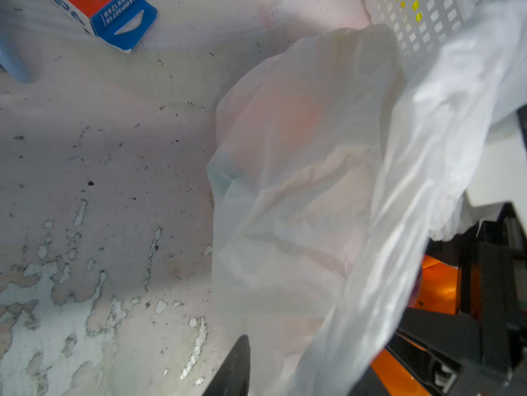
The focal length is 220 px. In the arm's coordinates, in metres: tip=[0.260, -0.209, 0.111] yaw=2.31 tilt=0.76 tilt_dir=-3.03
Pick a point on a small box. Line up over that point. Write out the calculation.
Small box: at (104, 17)
Going straight down, the gripper lands at: (233, 290)
Offset right in the picture ≈ -0.095 m
Offset up in the picture ≈ 0.181 m
Picture right, in the arm's axes = (cos(yaw), sin(yaw)) = (cos(2.31), sin(2.31)) = (-0.674, 0.739)
Picture up, in the arm's axes = (-sin(yaw), cos(yaw)) = (-0.739, -0.674)
Move = offset right · picture right + offset up · picture up = -0.095 · (-0.674, 0.739) + 0.181 · (-0.739, -0.674) = (-0.070, -0.192) m
Target = tip + move = (0.260, -0.209) + (-0.070, -0.192) = (0.190, -0.401) m
Length of the move = √((-0.070)² + (-0.192)²) = 0.204 m
Already lined up (within 0.02 m)? 0.204 ≥ 0.02, so no
